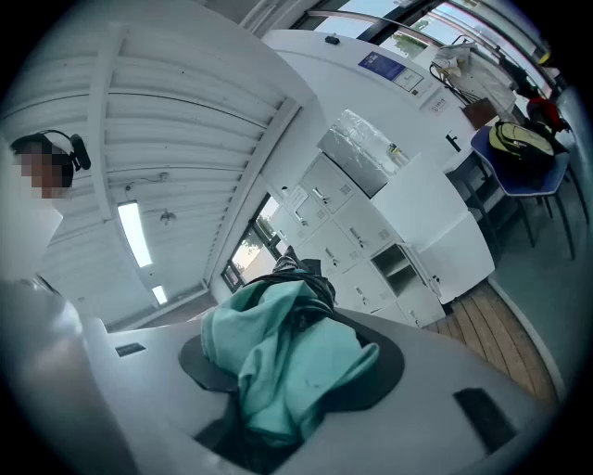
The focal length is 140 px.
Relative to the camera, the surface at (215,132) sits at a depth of 124.9 centimetres.
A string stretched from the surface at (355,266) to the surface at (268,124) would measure 208.1 centimetres.
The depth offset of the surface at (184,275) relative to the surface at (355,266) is 186.1 centimetres.
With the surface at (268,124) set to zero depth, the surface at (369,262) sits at -55.2 centimetres.
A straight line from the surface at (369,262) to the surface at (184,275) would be 403.5 centimetres long.
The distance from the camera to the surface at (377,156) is 90.4 centimetres.
